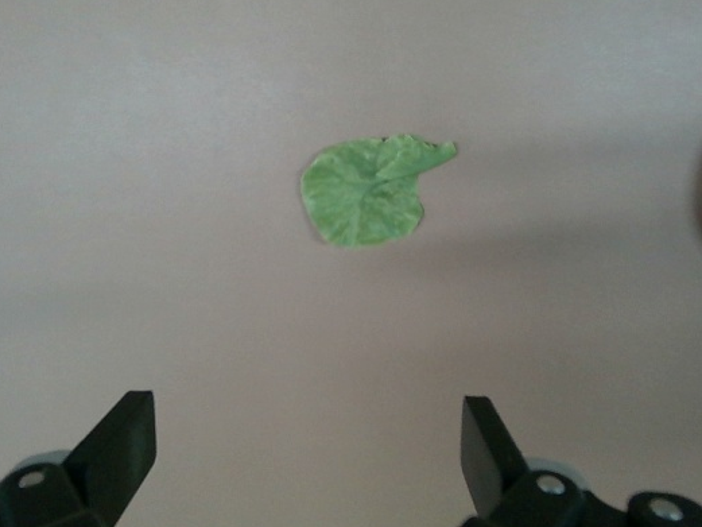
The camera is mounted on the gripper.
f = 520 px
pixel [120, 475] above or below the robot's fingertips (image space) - below
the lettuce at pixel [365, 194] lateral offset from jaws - 32 millimetres to the right
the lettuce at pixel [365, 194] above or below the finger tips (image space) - above
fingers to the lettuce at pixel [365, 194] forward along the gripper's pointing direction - 348 millimetres
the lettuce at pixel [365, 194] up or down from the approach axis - up
